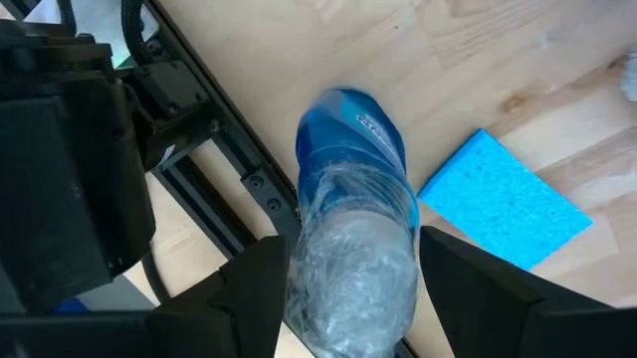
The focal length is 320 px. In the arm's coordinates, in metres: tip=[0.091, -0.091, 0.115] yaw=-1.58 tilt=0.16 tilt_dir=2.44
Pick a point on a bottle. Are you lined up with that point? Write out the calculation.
Bottle: at (355, 234)
Where the gripper would land: (350, 239)
Gap right in the picture ≈ 0.002 m
Gap up in the picture ≈ 0.007 m
Picture right, in the arm's axes = (cos(yaw), sin(yaw)) = (cos(-1.58), sin(-1.58)) = (-0.009, -1.000)
Picture up, in the arm's axes = (-sin(yaw), cos(yaw)) = (1.000, -0.009)
Move = gap right * picture right + gap up * picture up = 0.002 * (-0.009, -1.000) + 0.007 * (1.000, -0.009) = (0.007, -0.002) m
Goal = tip + move = (0.091, -0.091) + (0.007, -0.002) = (0.098, -0.093) m
Distance to move = sqrt(0.007^2 + (-0.002)^2) = 0.007 m
Lined up (within 0.02 m)? 0.007 < 0.02, so yes
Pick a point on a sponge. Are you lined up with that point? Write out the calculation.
Sponge: at (505, 199)
Where the gripper would land: (350, 239)
Gap right in the picture ≈ 0.104 m
Gap up in the picture ≈ -0.042 m (measured in the arm's xy plane; from this camera angle, the point appears above the landing spot)
Picture right, in the arm's axes = (cos(yaw), sin(yaw)) = (cos(-1.58), sin(-1.58)) = (-0.009, -1.000)
Picture up, in the arm's axes = (-sin(yaw), cos(yaw)) = (1.000, -0.009)
Move = gap right * picture right + gap up * picture up = 0.104 * (-0.009, -1.000) + (-0.042) * (1.000, -0.009) = (-0.043, -0.104) m
Goal = tip + move = (0.091, -0.091) + (-0.043, -0.104) = (0.048, -0.195) m
Distance to move = sqrt((-0.043)^2 + (-0.104)^2) = 0.113 m
Lined up (within 0.02 m)? 0.113 >= 0.02, so no
